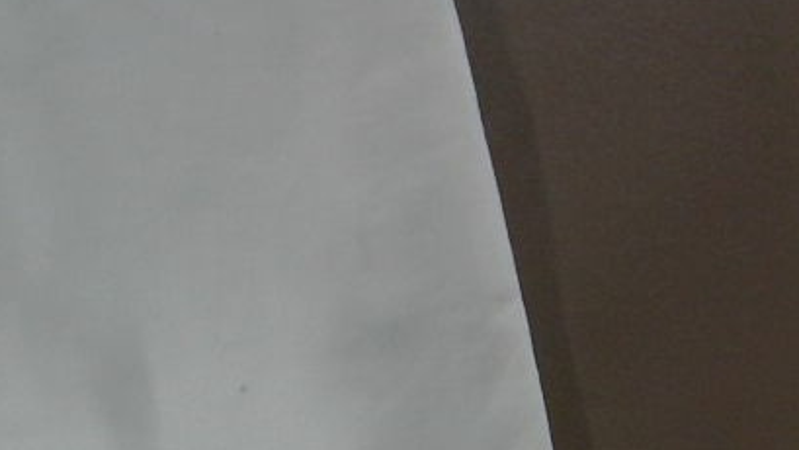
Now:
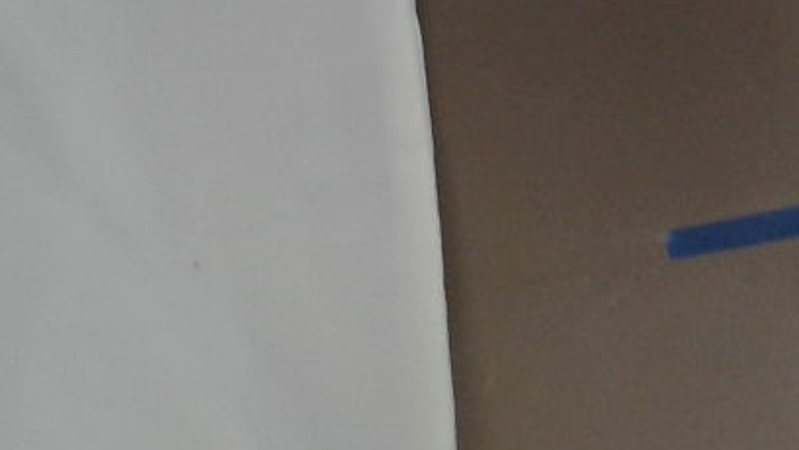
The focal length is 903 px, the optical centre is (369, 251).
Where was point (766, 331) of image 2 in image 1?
out of view
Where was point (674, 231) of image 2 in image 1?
out of view
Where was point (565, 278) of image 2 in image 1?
out of view
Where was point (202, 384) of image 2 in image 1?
out of view
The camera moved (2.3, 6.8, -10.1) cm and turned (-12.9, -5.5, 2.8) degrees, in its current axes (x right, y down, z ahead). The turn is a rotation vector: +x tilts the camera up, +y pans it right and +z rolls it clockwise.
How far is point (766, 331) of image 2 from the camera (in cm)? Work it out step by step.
Same point in image 1: out of view, so can't triangulate
Depth by eye ≈ 29.3 cm
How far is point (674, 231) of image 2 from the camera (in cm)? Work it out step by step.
Same point in image 1: out of view, so can't triangulate
Depth by eye ≈ 29.3 cm
